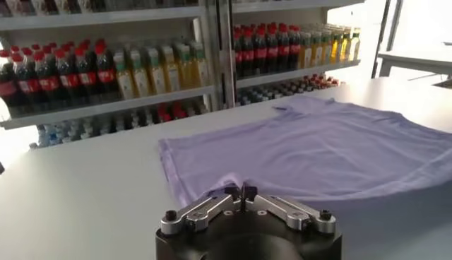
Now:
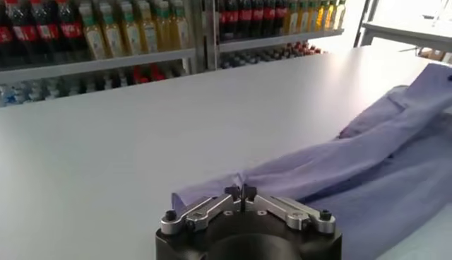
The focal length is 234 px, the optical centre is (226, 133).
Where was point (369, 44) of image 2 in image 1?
[387, 73]
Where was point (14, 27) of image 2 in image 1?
[61, 76]
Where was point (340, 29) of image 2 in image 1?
[356, 60]
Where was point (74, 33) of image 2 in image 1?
[108, 78]
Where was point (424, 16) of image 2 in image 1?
[444, 43]
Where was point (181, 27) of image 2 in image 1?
[201, 67]
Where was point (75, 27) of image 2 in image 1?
[109, 73]
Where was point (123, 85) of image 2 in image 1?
[149, 122]
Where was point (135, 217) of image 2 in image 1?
[149, 248]
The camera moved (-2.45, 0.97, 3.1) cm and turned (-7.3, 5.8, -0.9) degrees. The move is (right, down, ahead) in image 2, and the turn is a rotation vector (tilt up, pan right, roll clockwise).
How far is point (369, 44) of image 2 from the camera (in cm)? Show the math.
Match in image 1: (387, 73)
Lens distortion: small
Corrected for the turn = (387, 73) rotated by (7.3, -5.8, 0.9) degrees = (361, 47)
Disparity in x = 361 - 369 = -8 px, too small to triangulate
Depth by eye ~ 132.0 cm
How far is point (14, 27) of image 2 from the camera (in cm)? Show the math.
Match in image 1: (61, 76)
Lens distortion: small
Corrected for the turn = (61, 76) rotated by (7.3, -5.8, 0.9) degrees = (15, 34)
Disparity in y = 34 - 27 = 7 px, too small to triangulate
Depth by eye ~ 79.8 cm
